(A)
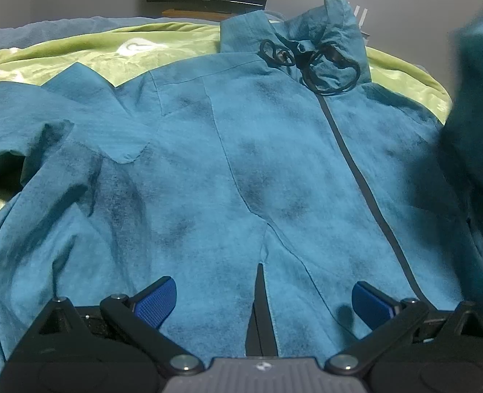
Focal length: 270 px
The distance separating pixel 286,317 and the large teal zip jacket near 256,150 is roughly 9 inches.
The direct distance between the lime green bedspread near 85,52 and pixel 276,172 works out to 19 inches.
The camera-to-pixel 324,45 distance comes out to 18 inches.
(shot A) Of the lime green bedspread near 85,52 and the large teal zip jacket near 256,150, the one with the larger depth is the lime green bedspread.
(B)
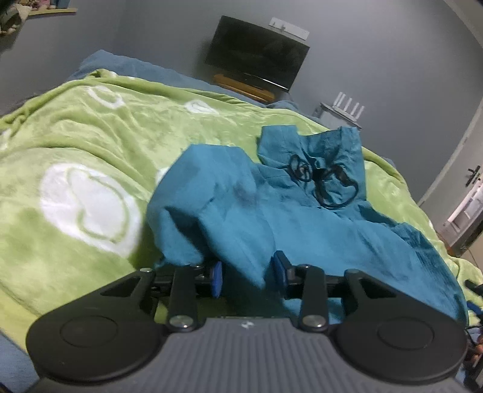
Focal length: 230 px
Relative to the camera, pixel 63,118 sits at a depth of 11 inches.
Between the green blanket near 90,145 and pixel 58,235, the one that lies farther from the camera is the green blanket near 90,145.
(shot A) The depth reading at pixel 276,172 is 12 inches.
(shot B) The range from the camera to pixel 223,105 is 29 inches.
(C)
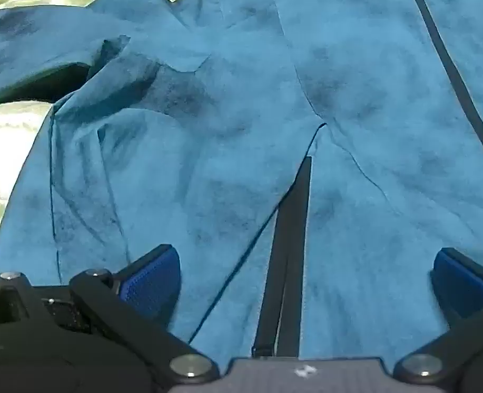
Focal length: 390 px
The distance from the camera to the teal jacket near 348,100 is 14 inches.
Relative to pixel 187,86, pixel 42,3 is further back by 5 inches.
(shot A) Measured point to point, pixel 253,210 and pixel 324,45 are 16 inches apart.
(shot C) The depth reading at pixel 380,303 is 8 inches.
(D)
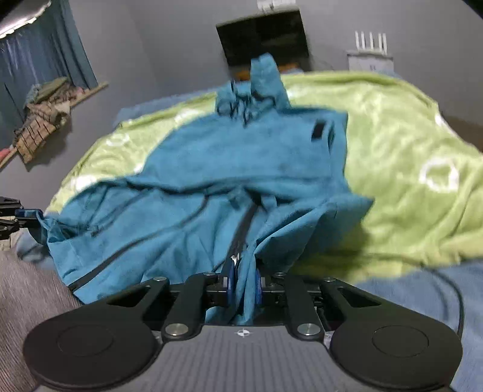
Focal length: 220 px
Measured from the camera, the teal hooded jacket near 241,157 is 22 inches away.
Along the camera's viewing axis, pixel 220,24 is 62 inches out.
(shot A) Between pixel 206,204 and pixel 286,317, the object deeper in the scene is pixel 206,204.
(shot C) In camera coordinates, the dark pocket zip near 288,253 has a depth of 9 inches.
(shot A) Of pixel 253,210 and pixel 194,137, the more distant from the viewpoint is pixel 194,137.
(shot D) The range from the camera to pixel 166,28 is 70 inches.
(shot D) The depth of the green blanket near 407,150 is 15 inches.
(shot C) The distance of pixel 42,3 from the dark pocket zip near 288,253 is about 20 inches.
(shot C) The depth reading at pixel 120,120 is 10 inches.
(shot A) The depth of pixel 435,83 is 28 inches.
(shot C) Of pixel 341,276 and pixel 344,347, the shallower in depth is pixel 344,347.
